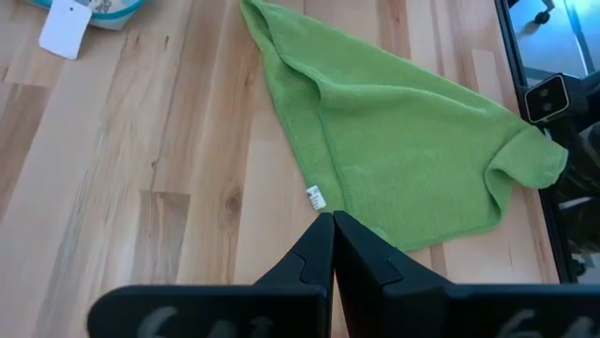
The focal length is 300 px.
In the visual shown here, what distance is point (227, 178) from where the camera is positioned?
269 mm

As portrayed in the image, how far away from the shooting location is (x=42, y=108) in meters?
0.257

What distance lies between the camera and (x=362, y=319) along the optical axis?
0.234ft

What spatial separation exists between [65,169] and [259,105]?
0.172 m

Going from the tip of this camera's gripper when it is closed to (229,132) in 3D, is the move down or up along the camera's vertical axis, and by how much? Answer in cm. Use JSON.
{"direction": "up", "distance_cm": 5.6}

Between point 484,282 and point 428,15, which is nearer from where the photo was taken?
point 484,282

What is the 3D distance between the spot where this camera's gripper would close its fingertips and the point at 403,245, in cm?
19.5

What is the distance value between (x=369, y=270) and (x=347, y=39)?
33.2 centimetres

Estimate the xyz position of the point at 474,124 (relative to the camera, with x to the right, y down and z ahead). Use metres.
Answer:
(0.197, -0.055, 0.346)

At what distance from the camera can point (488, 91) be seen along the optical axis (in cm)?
36.9

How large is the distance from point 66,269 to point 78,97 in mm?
147

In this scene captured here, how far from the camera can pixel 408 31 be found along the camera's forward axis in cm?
37.6

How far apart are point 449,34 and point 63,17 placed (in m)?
0.424

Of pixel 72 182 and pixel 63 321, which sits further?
pixel 72 182

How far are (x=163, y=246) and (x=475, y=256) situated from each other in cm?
28.3

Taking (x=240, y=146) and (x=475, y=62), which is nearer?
(x=240, y=146)

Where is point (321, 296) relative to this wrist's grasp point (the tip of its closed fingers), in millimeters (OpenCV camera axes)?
(-8, -4, -74)

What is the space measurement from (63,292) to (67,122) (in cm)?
13.8

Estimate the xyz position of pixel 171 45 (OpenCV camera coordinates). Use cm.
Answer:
(-13.2, -12.7, 30.2)

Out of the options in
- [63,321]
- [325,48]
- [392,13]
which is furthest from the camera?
[392,13]

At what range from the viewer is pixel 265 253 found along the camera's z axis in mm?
254

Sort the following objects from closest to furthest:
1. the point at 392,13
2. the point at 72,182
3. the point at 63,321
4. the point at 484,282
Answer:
the point at 63,321 < the point at 72,182 < the point at 484,282 < the point at 392,13

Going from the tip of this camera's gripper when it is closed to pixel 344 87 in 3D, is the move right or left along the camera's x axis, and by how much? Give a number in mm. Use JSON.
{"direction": "right", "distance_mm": 32}

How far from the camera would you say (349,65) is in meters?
0.334

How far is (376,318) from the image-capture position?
61 mm

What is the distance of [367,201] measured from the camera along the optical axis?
0.288 m

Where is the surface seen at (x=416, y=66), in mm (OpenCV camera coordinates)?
(132, -123, 351)
